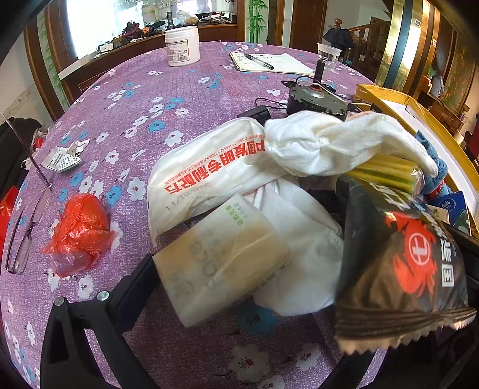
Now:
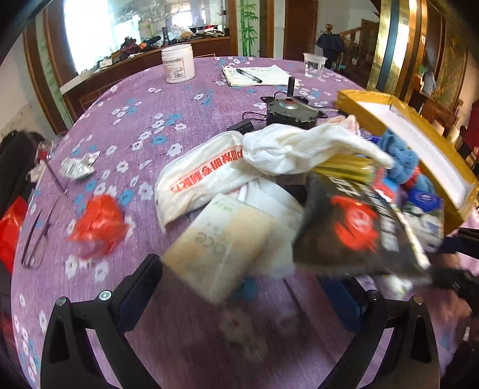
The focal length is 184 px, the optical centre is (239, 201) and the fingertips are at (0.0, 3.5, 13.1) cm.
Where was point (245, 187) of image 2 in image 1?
[262, 190]
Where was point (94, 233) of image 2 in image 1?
[72, 244]
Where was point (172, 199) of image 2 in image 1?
[168, 201]
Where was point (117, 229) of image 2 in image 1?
[100, 238]
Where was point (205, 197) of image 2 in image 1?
[211, 200]
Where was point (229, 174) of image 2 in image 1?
[243, 172]
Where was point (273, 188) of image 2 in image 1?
[296, 193]
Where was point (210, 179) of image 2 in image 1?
[218, 177]
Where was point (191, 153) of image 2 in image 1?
[195, 142]
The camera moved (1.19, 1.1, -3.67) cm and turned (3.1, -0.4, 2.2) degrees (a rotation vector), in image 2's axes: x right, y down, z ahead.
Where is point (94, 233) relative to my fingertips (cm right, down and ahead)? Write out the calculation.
Match in image 1: (72, 244)
Lens distortion: too large to triangulate
Depth by eye: about 11.7 cm
Right of the camera: about -12.1 cm
Down from the camera: about 2.6 cm
From the fingertips = (right, down, depth) - fingertips = (-12.1, 2.6, 11.7) - (0.0, 3.5, 13.1) = (-12.1, -0.9, -1.4) cm
Between the fingers? no
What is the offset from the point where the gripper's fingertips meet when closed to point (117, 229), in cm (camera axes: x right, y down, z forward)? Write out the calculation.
Match in image 1: (100, 238)
Lens distortion: too large to triangulate
Depth by eye: about 13.6 cm
Right of the camera: about -10.8 cm
Down from the camera: about 2.5 cm
From the fingertips = (right, down, depth) - fingertips = (-10.8, 2.5, 13.6) - (0.0, 3.5, 13.1) = (-10.8, -1.0, 0.5) cm
Between the fingers? no
